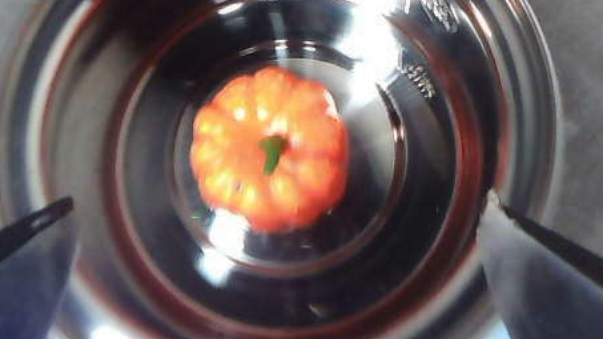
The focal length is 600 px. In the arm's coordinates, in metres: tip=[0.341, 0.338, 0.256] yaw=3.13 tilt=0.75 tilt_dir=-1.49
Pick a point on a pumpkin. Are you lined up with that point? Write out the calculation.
Pumpkin: pixel (269, 149)
Spot straight below the gripper: (308, 280)
Offset right in the image ≈ -0.015 m
Offset up in the image ≈ 0.051 m
Image right, in the arm's axes = (cos(yaw), sin(yaw)) = (cos(3.13), sin(3.13)) = (-1.000, 0.012)
Image up, in the arm's axes = (-sin(yaw), cos(yaw)) = (-0.012, -1.000)
Move = offset right × image right + offset up × image up = -0.015 × (-1.000, 0.012) + 0.051 × (-0.012, -1.000) = (0.014, -0.051) m
Target = tip + move = (0.341, 0.338) + (0.014, -0.051) = (0.355, 0.287) m
Length of the move = √(0.014² + (-0.051)²) = 0.053 m
Lined up (within 0.02 m)? 0.053 ≥ 0.02, so no
